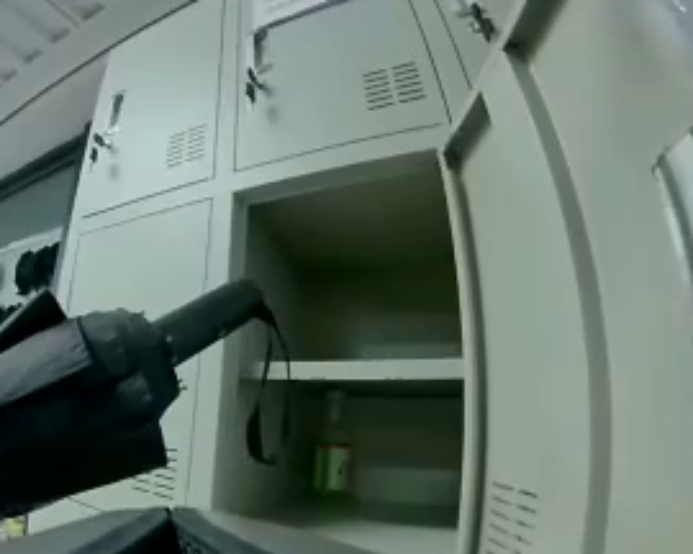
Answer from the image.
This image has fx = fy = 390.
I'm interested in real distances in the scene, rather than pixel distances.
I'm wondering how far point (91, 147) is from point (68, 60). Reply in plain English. The Euclidean distance from point (68, 60) to point (91, 147) measures 148.9 centimetres.
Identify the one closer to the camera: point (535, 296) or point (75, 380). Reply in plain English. Looking at point (535, 296) and point (75, 380), the camera sits closer to point (75, 380).
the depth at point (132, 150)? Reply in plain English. The range from the camera to point (132, 150) is 55.3 centimetres.
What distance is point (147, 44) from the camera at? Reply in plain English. Seen from the camera, point (147, 44) lies at a depth of 64.5 centimetres.
